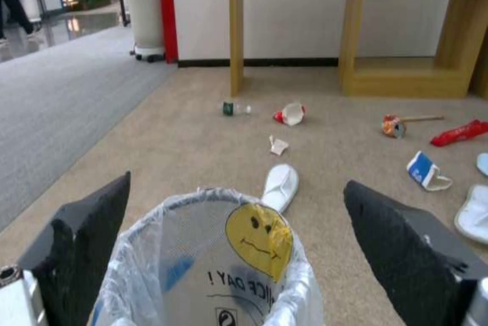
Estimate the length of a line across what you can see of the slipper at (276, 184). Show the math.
Real size: about 10.5 cm
Edge pixels: (266, 178), (294, 194)
Apparent size = sqrt((294 - 266)^2 + (194 - 178)^2) = 32 px
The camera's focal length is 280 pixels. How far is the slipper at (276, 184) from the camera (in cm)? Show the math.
Distance = focal length * real size / apparent size = 280 * 10.5 / 32 = 91.9 cm
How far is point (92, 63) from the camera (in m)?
2.69
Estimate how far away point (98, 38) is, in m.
3.91
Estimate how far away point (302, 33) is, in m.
2.00
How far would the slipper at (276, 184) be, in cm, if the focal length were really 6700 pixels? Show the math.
Distance = focal length * real size / apparent size = 6700 * 10.5 / 32 = 2198.4 cm
